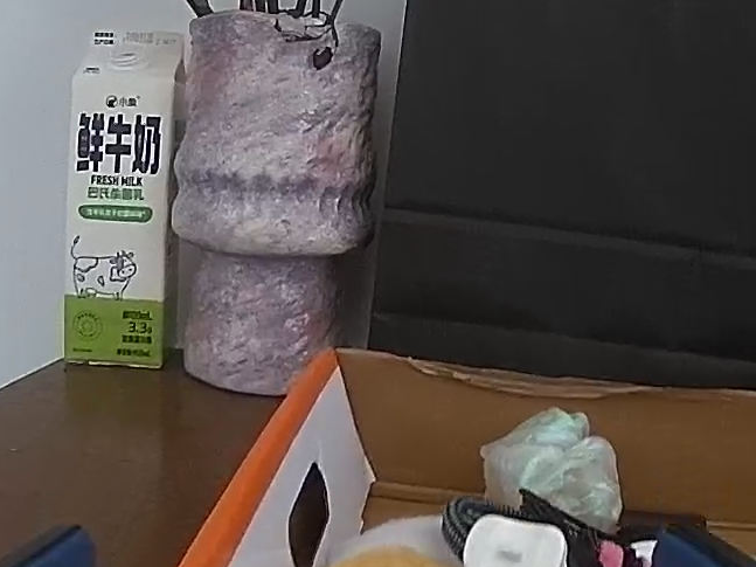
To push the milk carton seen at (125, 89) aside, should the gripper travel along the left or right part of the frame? Left
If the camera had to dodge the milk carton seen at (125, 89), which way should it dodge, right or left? Right
